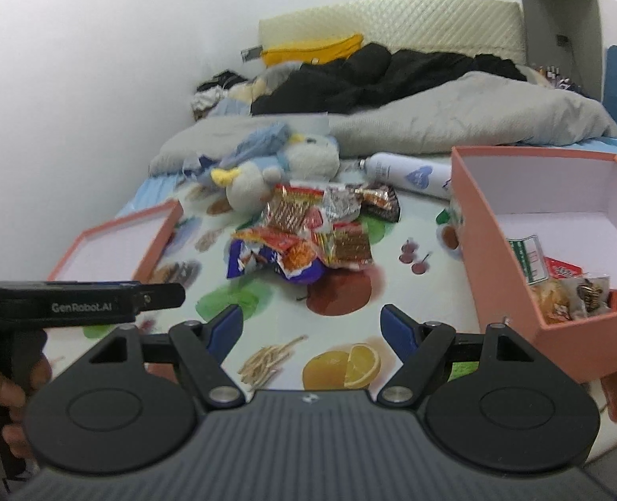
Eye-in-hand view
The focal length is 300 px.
Looking at this photo, what's the depth of pixel (384,294)?
roughly 33.7 cm
Tell me the distance from the viewpoint to the box lid at (119,247).
roughly 55.5 cm
What's the depth to the pink box at (486,247)?
roughly 24.2 cm
Depth to pixel (445,179), please.
roughly 42.2 cm
what depth is pixel (111,74) at
roughly 100.6 cm
Can you tell how far pixel (540,318) is from the camera?
roughly 13.3 cm
Quick one: depth of pixel (447,146)?
roughly 55.0 cm
